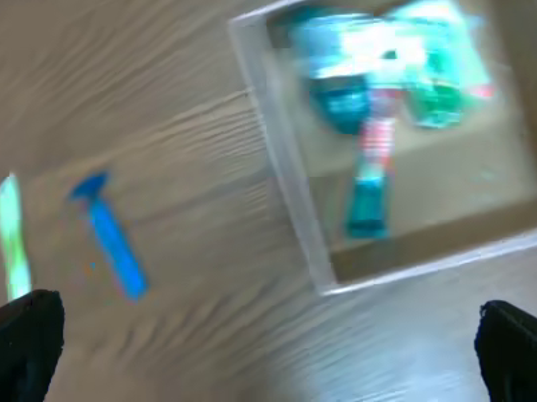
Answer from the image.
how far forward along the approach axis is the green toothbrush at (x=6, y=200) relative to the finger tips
The fingertips would draw even with the green toothbrush at (x=6, y=200) after a forward move of 0.279 meters.
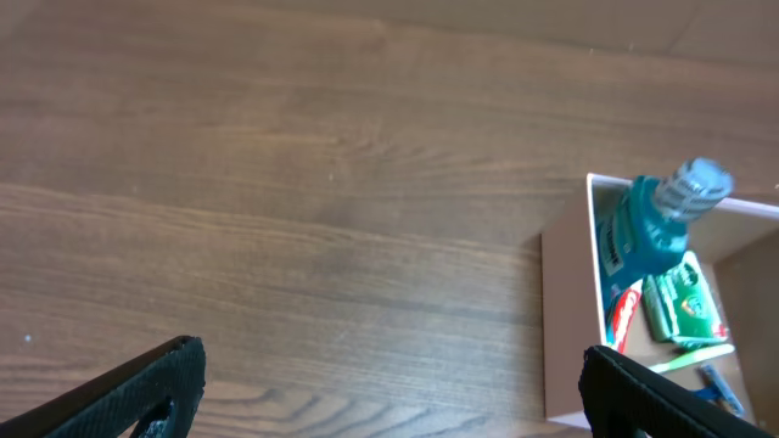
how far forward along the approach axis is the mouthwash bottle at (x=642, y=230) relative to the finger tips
The fingertips would draw even with the mouthwash bottle at (x=642, y=230) after a forward move of 0.177 meters.
